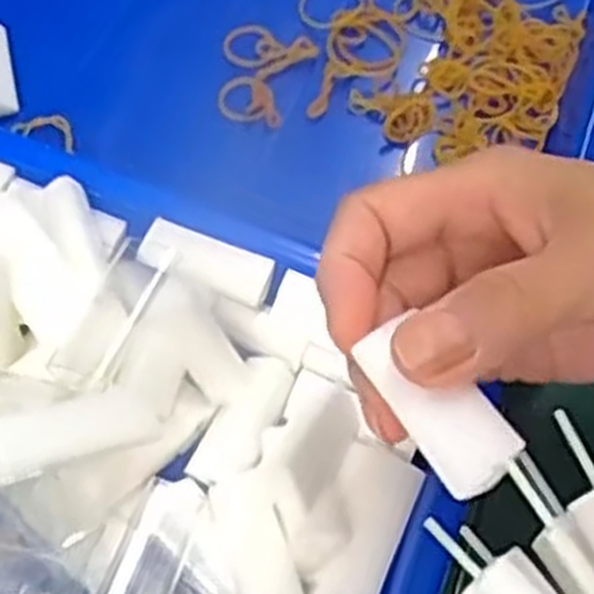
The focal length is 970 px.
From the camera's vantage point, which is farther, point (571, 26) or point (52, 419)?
point (571, 26)

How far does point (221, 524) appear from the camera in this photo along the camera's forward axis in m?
0.308

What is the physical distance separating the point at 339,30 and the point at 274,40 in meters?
0.029

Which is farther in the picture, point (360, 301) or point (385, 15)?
point (385, 15)

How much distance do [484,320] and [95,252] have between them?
15.3cm

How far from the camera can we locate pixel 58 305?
320mm

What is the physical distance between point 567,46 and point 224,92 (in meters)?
0.153

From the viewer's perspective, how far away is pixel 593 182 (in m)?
0.267

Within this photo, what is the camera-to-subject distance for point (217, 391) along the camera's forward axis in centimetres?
32.9

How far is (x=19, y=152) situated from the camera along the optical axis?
35.4 centimetres

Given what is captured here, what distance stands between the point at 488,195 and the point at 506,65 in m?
0.159

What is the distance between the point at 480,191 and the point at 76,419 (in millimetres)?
131

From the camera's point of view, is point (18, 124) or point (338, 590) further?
point (18, 124)

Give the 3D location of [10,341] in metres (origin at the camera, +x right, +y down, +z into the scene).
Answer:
(-0.091, 0.013, 0.316)

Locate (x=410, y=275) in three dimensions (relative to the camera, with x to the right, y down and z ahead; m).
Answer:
(0.033, -0.006, 0.282)

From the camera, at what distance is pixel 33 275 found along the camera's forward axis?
31.9cm

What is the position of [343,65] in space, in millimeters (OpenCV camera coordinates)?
(20, -98, 403)

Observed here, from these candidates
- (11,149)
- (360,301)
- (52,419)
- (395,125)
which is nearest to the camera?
(360,301)

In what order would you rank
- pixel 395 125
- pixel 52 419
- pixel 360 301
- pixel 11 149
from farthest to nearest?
pixel 395 125
pixel 11 149
pixel 52 419
pixel 360 301

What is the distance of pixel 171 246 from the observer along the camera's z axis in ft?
1.107

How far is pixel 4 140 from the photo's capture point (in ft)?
1.170

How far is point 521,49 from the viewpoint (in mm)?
410

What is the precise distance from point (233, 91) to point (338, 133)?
0.048 m
